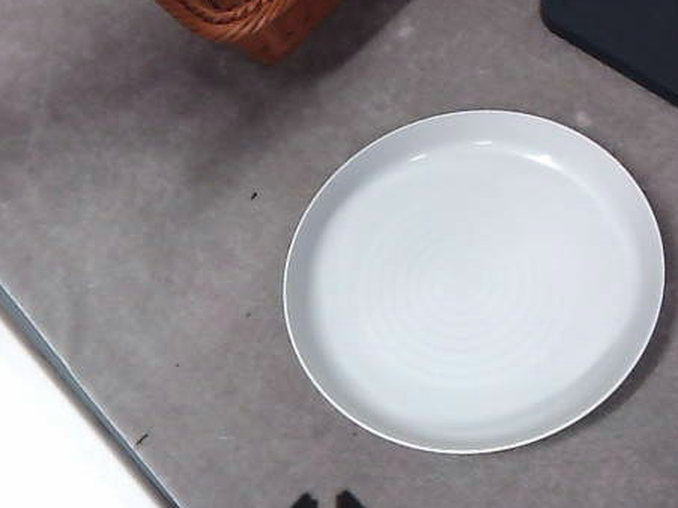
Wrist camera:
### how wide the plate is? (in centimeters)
18.6 cm

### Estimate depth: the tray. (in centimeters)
35.8 cm

